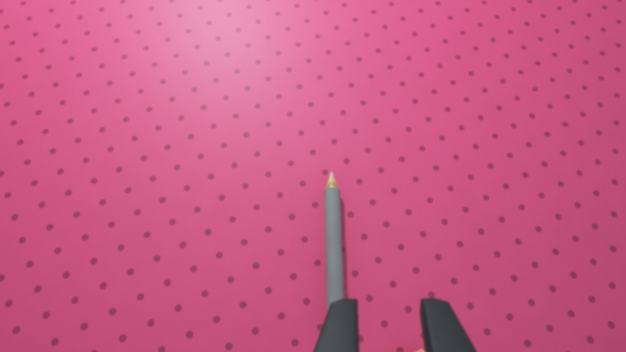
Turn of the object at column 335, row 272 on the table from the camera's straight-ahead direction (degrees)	1
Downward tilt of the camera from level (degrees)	67
